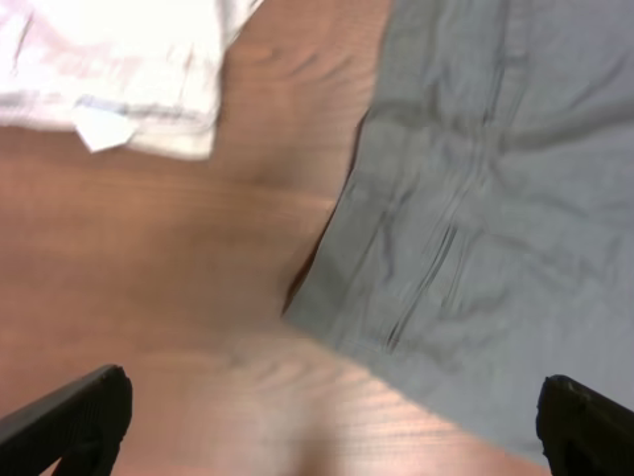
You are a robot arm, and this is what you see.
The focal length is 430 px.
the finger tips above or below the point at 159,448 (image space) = above
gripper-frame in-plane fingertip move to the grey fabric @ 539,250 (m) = 0.185 right; 0.109 down
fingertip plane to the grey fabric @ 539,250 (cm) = 27.7
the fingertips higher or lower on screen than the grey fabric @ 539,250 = lower
